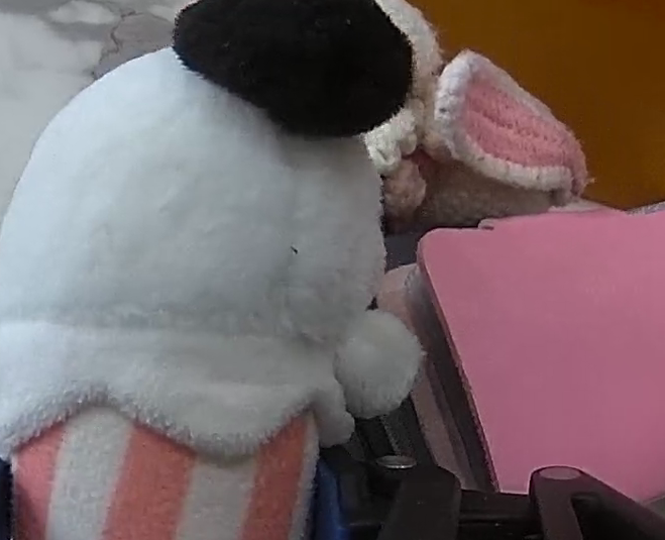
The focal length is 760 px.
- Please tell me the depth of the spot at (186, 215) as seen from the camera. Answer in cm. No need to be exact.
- I'd say 10cm.
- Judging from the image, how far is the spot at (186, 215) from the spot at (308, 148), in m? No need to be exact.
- Around 0.02m.
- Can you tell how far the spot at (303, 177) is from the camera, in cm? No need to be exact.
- I'd say 10cm.
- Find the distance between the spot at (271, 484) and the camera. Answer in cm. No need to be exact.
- I'd estimate 11cm.
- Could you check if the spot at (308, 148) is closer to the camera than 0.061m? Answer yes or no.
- no
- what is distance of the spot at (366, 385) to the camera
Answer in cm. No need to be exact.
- About 12cm from the camera.
